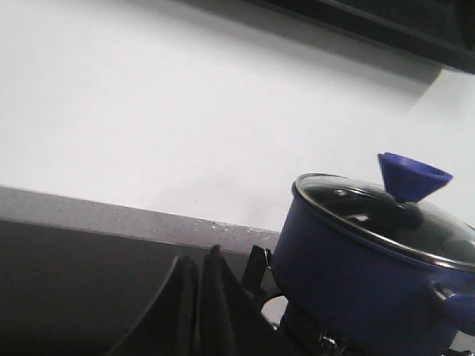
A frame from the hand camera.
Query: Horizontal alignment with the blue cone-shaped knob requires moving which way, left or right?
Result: From what I can see, right.
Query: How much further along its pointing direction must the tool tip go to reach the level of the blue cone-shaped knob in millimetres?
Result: Something like 206 millimeters.
